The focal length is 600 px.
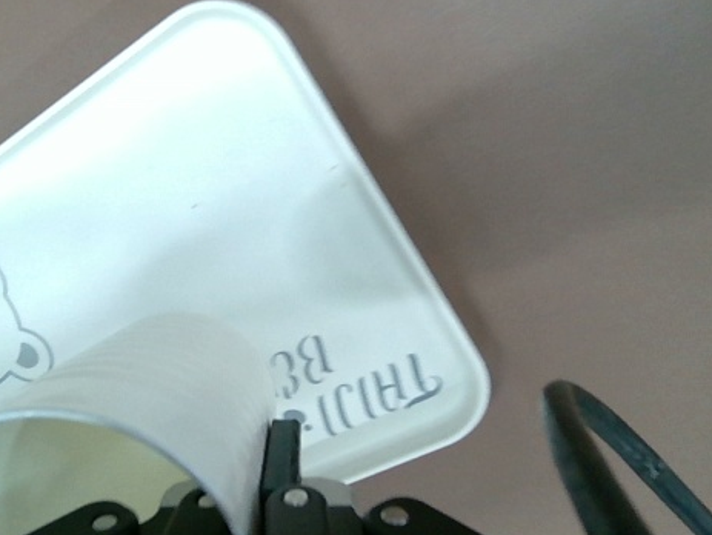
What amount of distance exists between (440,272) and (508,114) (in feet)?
0.238

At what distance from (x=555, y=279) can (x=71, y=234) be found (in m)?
0.221

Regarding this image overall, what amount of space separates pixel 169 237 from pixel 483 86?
0.151 metres

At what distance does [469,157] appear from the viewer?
0.806 ft

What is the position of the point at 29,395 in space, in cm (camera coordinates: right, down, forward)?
(-6.8, 2.7, 12.1)

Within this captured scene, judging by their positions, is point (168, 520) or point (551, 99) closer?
point (168, 520)

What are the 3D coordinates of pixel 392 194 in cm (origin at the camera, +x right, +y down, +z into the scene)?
(1.5, -3.1, 25.4)

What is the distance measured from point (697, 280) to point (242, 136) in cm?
19.8

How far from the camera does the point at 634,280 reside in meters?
0.259

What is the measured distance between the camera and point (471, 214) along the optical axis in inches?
10.01

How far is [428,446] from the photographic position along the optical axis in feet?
0.933

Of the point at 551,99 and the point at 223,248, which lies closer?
the point at 551,99

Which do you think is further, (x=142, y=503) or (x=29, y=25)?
(x=29, y=25)

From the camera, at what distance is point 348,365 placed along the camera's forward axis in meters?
0.283

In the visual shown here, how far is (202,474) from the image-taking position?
114 millimetres

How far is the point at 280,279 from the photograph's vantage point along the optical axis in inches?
10.64

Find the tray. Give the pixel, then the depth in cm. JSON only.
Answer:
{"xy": [163, 200], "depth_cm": 26.1}

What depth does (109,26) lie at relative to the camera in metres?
0.237
